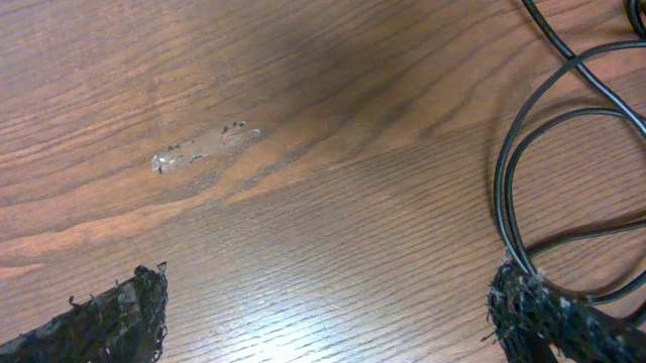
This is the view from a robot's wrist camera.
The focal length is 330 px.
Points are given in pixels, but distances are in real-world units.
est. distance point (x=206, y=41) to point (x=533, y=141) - 24.4 cm
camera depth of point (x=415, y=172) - 22.5 cm
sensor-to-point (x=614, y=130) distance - 22.0 cm
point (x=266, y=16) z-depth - 24.1 cm
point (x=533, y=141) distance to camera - 22.3 cm
